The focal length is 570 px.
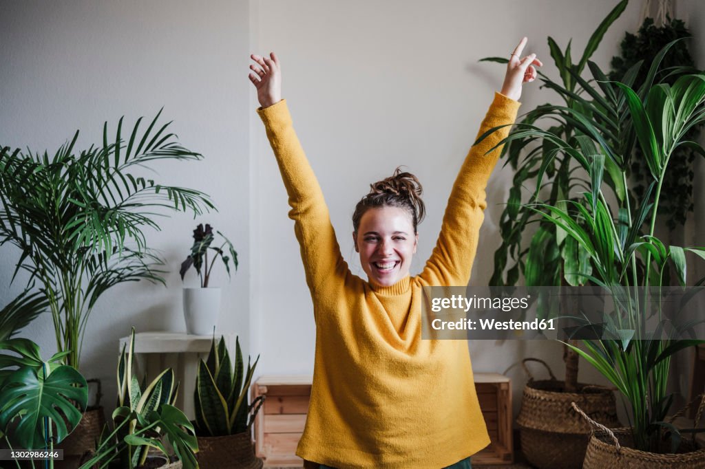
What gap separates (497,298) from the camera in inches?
114

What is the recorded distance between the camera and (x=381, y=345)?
1297 millimetres

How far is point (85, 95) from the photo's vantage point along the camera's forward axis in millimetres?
2809

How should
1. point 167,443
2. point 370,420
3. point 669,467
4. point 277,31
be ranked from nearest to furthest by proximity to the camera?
point 370,420 → point 669,467 → point 167,443 → point 277,31

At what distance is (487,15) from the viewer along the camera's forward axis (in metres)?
3.04

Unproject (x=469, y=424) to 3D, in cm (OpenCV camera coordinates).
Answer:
(28, 46, 138)

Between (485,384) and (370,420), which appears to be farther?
(485,384)

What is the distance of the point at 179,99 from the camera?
9.22 ft

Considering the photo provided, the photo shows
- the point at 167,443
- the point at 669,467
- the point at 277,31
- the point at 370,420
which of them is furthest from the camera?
the point at 277,31

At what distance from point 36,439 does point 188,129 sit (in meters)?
1.81

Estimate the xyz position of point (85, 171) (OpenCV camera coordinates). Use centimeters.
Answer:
(-105, -25, 224)

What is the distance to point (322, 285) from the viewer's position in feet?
4.62

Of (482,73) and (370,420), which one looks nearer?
(370,420)

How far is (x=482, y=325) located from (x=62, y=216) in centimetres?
213

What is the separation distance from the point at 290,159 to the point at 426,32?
1980mm

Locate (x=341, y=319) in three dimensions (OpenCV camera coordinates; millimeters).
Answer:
(-27, 203, 1358)

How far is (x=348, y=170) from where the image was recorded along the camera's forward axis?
118 inches

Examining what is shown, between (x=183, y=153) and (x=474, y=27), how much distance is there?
1724 millimetres

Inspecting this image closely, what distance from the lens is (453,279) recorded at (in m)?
1.46

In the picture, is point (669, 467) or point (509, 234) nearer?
point (669, 467)

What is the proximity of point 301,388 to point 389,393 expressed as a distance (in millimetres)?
1676

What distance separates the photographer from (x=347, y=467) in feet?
4.24

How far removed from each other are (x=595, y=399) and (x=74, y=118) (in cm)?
276
